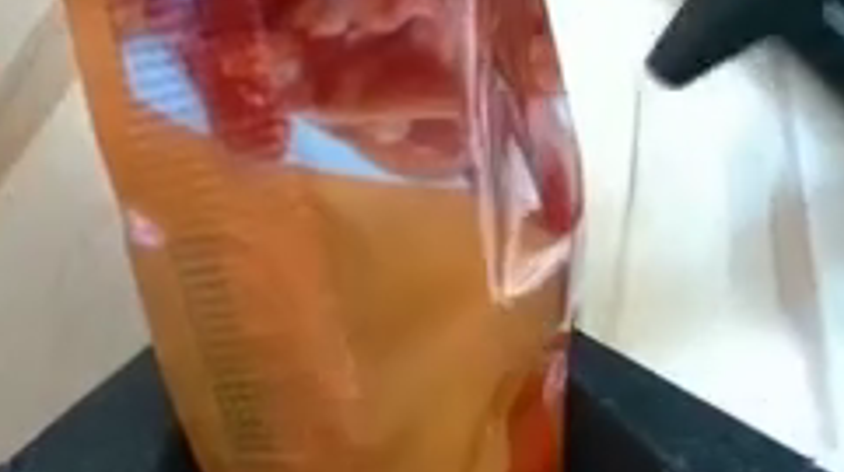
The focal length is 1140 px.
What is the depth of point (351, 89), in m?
0.070
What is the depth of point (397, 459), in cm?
7.6
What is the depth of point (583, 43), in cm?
34.4
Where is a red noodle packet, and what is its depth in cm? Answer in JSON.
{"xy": [316, 89], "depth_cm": 7.0}
